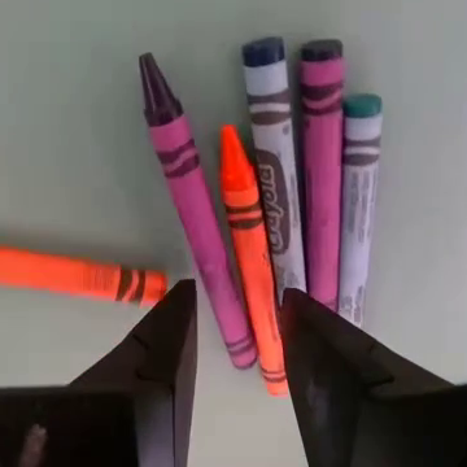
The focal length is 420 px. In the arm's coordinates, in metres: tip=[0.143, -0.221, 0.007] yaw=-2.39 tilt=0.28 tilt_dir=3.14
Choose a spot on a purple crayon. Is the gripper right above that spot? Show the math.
Purple crayon: pixel (173, 142)
Going straight down, the gripper lands at: (238, 299)
Gap right in the picture ≈ -0.016 m
Gap up in the picture ≈ 0.043 m
Picture right, in the arm's axes = (cos(yaw), sin(yaw)) = (cos(-2.39), sin(-2.39)) = (-0.731, -0.683)
Picture up, in the arm's axes = (-sin(yaw), cos(yaw)) = (0.683, -0.731)
Move = gap right × picture right + gap up × picture up = -0.016 × (-0.731, -0.683) + 0.043 × (0.683, -0.731) = (0.041, -0.021) m
New position = tip + move = (0.143, -0.221) + (0.041, -0.021) = (0.184, -0.242) m
Length of the move = √(0.041² + (-0.021)²) = 0.046 m
Lined up (within 0.02 m)? 0.046 ≥ 0.02, so no
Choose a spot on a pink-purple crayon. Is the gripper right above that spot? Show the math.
Pink-purple crayon: pixel (322, 60)
Going straight down, the gripper lands at: (238, 299)
Gap right in the picture ≈ 0.015 m
Gap up in the picture ≈ 0.059 m
Picture right, in the arm's axes = (cos(yaw), sin(yaw)) = (cos(-2.39), sin(-2.39)) = (-0.731, -0.683)
Picture up, in the arm's axes = (-sin(yaw), cos(yaw)) = (0.683, -0.731)
Move = gap right × picture right + gap up × picture up = 0.015 × (-0.731, -0.683) + 0.059 × (0.683, -0.731) = (0.029, -0.053) m
New position = tip + move = (0.143, -0.221) + (0.029, -0.053) = (0.172, -0.274) m
Length of the move = √(0.029² + (-0.053)²) = 0.060 m
Lined up (within 0.02 m)? 0.060 ≥ 0.02, so no
